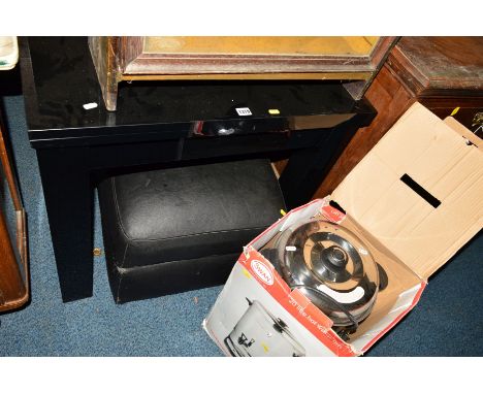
The leather ottoman lid is at a depth of 1.96 meters.
The maximum extent of the wooden furniture panel at [237, 59] is roughly 0.81 meters.
Based on the photo, the length of the black table top is estimated at 1.00 meters.
For the black table leg at [69, 218], the width is 0.13 meters.
The longest side of the leather ottoman lid is approximately 0.62 meters.
